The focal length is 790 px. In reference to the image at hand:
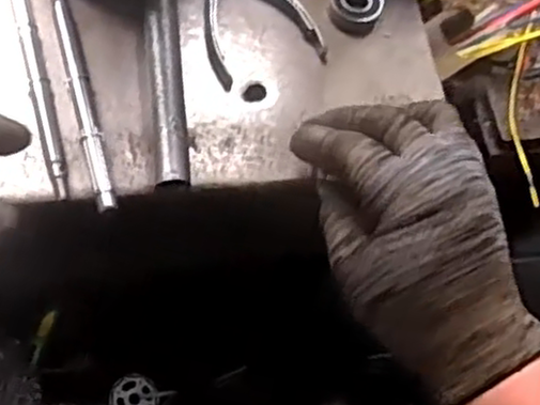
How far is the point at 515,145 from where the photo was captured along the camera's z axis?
61.0cm

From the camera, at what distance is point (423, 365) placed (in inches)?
15.30

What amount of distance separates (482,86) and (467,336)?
30.2 centimetres

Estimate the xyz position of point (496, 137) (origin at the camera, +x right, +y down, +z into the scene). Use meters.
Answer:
(0.166, -0.049, 0.621)

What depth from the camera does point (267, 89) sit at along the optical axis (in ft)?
1.615

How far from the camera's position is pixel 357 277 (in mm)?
397

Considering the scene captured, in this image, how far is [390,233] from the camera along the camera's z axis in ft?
1.264

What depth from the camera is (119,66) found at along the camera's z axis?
478 millimetres

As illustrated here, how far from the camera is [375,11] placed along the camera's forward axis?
0.518 metres

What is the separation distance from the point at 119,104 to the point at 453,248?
21.1 cm

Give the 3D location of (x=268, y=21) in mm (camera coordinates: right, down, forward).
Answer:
(-3, -117, 516)

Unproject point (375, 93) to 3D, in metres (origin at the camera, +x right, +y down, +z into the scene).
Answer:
(0.063, -0.068, 0.506)

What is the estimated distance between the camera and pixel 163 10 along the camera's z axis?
18.88 inches

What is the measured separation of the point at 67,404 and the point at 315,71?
1.572 feet

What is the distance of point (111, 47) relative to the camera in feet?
1.583

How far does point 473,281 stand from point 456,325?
0.072ft
